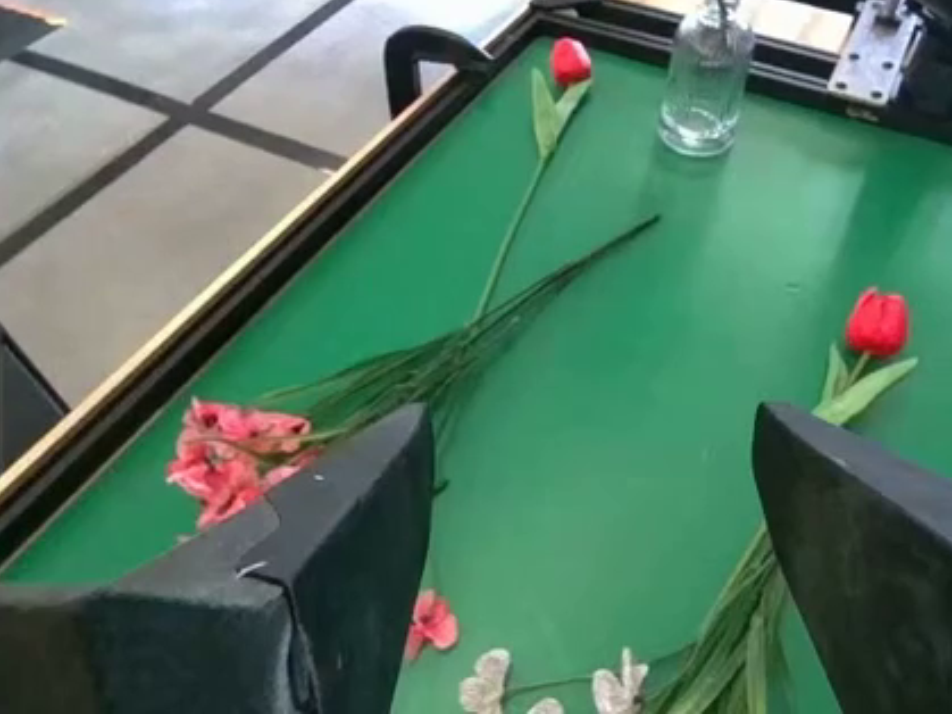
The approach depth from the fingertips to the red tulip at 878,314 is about 32.9 cm.
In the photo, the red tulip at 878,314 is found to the right of the gripper.
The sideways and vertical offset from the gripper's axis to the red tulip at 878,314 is 20.6 cm to the right and 10.1 cm down.
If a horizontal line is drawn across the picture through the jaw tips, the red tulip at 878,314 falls above it.
